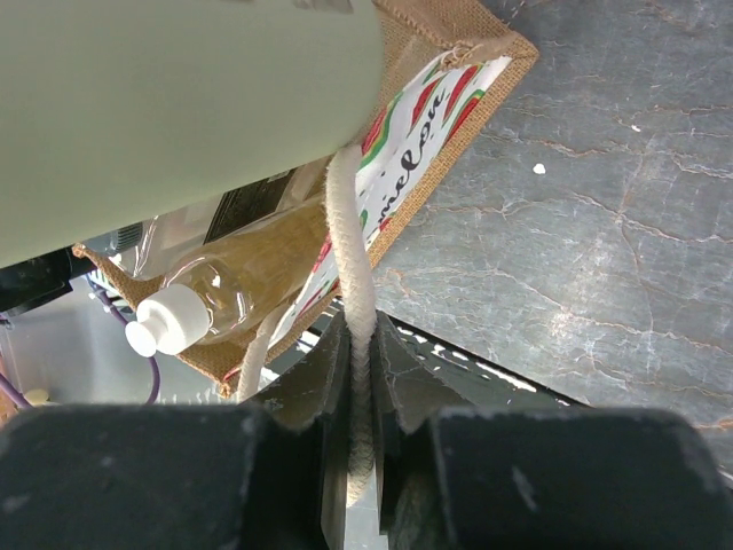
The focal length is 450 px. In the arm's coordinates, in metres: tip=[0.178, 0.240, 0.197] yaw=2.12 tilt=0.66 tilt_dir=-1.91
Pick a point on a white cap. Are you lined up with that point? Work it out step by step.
White cap: at (172, 321)
Going straight down, the gripper lands at: (482, 207)
Gap right in the image ≈ -0.102 m
Gap up in the image ≈ -0.027 m
Image right, in the arm's axes = (cos(yaw), sin(yaw)) = (cos(2.12), sin(2.12)) = (-0.522, 0.853)
Image up, in the arm's axes = (-sin(yaw), cos(yaw)) = (-0.853, -0.522)
Move = gap right · image right + gap up · image up = -0.102 · (-0.522, 0.853) + (-0.027) · (-0.853, -0.522) = (0.076, -0.073) m
Goal = tip + move = (0.178, 0.240) + (0.076, -0.073) = (0.254, 0.167) m
Length of the move = √(0.076² + (-0.073)²) = 0.105 m
Lined up (within 0.02 m)? 0.105 ≥ 0.02, so no
